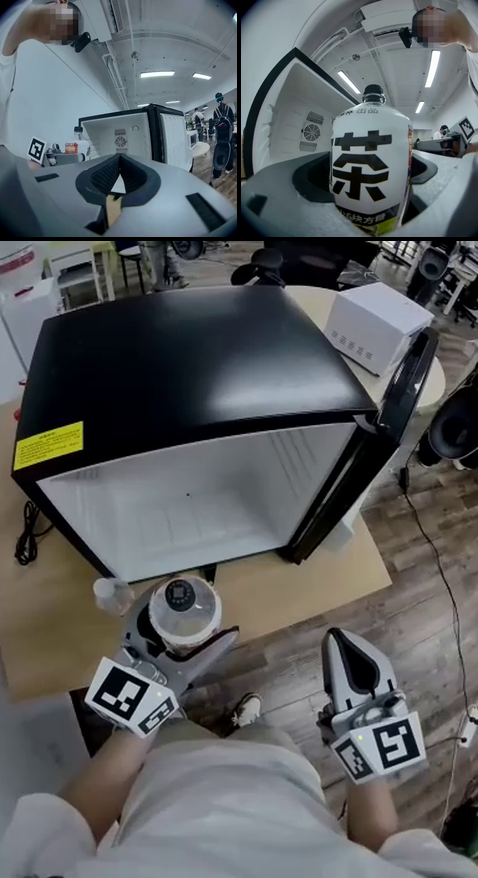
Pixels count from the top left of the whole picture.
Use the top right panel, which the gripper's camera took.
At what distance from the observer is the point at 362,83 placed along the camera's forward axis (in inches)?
129.06

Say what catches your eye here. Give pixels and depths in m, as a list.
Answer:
- bottle (369, 166): 0.067 m

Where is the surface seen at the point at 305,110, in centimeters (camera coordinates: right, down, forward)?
(-26.3, -3.8, 30.5)

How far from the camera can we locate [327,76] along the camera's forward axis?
0.178 metres

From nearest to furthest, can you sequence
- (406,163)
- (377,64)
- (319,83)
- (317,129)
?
(406,163) → (319,83) → (317,129) → (377,64)

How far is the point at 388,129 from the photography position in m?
0.077

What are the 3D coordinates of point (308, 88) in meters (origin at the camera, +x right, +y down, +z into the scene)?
(-0.169, -0.095, 0.198)

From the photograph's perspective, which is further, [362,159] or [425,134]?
[425,134]

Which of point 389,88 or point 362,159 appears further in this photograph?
point 389,88

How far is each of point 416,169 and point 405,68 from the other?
280.4cm

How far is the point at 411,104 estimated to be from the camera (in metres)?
3.279

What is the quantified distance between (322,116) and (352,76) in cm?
327.7

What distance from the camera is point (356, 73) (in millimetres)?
2726

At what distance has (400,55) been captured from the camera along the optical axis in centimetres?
141.7

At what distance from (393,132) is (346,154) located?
0.062m

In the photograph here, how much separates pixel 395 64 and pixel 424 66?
37.54 inches

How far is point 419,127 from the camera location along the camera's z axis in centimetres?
355.2

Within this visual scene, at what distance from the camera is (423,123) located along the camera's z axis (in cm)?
346.4
